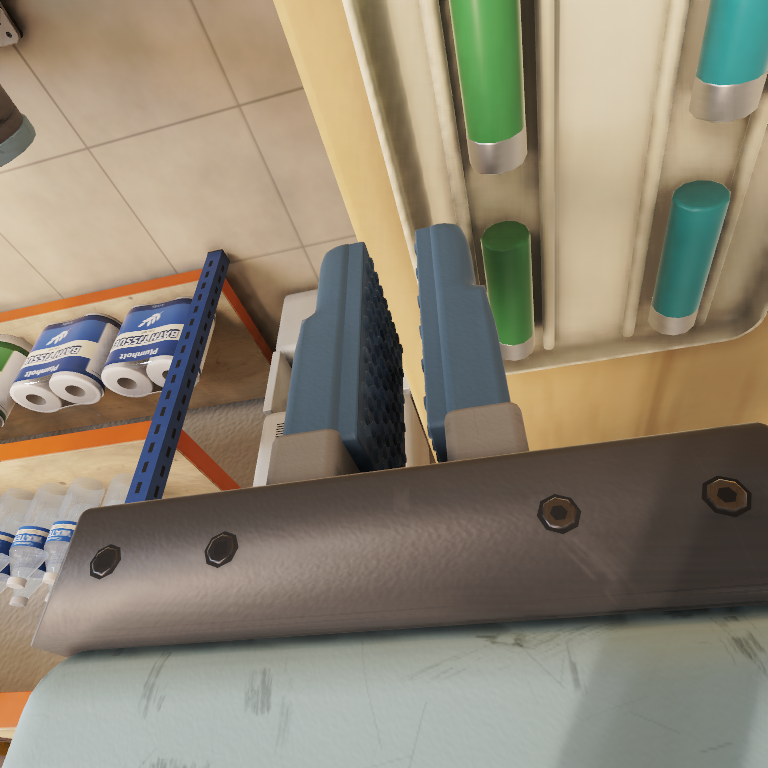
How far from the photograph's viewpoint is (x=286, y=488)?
0.073 metres

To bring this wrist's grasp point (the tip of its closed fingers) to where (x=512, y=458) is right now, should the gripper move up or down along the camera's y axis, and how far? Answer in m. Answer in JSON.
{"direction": "down", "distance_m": 0.031}

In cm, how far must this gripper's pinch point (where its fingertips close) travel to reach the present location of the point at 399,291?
5.3

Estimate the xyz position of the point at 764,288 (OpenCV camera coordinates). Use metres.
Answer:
(0.123, -0.031, 0.169)

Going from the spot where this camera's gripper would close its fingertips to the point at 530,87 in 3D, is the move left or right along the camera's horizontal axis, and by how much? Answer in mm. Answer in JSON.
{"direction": "right", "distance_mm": 30}

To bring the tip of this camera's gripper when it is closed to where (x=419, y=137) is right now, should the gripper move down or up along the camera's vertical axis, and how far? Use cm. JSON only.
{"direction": "up", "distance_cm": 4.3}

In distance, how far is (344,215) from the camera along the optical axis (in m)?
1.164

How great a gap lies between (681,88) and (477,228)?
6.0 centimetres

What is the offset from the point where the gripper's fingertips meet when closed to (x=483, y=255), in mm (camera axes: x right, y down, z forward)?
(24, -16, 26)

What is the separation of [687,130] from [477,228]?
59mm

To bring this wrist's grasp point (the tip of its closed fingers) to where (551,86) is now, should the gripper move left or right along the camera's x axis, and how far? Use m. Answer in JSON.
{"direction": "right", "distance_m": 0.034}

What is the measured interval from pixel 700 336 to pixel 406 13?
0.144 meters

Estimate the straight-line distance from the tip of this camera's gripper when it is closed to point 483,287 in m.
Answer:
0.035

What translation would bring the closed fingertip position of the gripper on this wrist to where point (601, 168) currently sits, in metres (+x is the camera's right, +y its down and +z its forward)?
(0.054, -0.038, 0.015)

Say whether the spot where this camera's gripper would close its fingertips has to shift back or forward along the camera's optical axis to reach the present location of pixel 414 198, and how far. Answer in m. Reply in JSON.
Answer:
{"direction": "forward", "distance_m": 0.021}

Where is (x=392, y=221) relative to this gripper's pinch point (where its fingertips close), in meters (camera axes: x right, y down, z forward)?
(-0.003, -0.028, 0.030)

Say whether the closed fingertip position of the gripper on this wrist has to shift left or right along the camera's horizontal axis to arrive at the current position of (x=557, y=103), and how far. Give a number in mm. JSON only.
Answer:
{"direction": "right", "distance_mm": 37}

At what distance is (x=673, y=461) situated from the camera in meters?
0.061

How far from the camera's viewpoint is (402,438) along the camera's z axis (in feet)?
0.392

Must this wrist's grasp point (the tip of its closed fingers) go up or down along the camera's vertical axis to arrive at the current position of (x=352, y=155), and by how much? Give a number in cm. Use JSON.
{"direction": "up", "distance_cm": 4.1}
